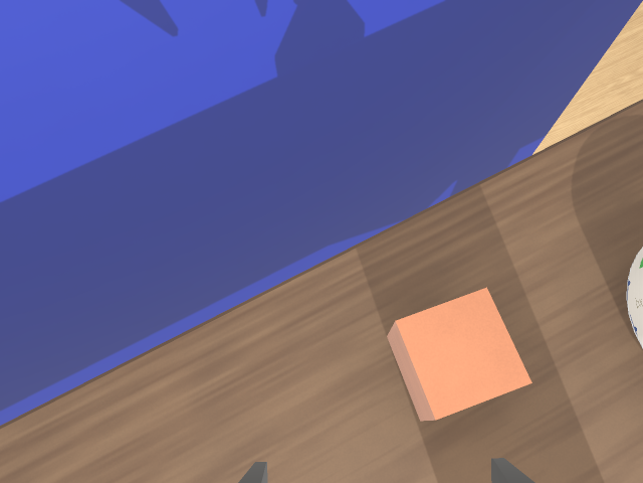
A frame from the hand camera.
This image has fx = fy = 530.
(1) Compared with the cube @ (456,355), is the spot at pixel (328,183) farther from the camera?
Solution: yes
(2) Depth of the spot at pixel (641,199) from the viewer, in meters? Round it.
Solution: 0.25 m
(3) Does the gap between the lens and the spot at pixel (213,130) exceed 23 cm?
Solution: yes
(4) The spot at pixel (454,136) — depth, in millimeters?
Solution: 676 mm
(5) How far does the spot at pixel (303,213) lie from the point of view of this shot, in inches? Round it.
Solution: 26 in
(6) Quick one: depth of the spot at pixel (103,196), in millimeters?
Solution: 424 mm
